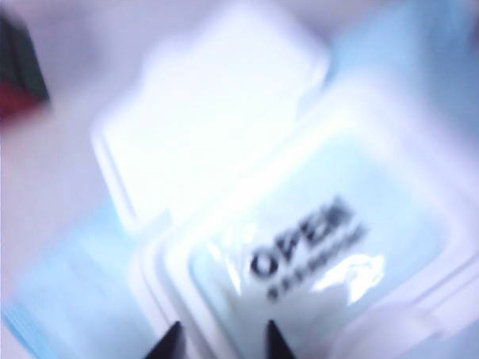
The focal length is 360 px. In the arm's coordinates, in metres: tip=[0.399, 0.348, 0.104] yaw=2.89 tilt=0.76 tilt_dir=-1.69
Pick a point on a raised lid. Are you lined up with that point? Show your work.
Raised lid: at (214, 107)
Where the gripper would land if it went straight down: (244, 301)
Gap right in the picture ≈ -0.015 m
Gap up in the picture ≈ 0.075 m
Picture right, in the arm's axes = (cos(yaw), sin(yaw)) = (cos(2.89), sin(2.89)) = (-0.969, 0.249)
Picture up, in the arm's axes = (-sin(yaw), cos(yaw)) = (-0.249, -0.969)
Move = gap right × picture right + gap up × picture up = -0.015 × (-0.969, 0.249) + 0.075 × (-0.249, -0.969) = (-0.004, -0.076) m
Goal = tip + move = (0.399, 0.348) + (-0.004, -0.076) = (0.395, 0.272) m
Distance to move = √((-0.004)² + (-0.076)²) = 0.076 m
Lined up (within 0.02 m)? 0.076 ≥ 0.02, so no
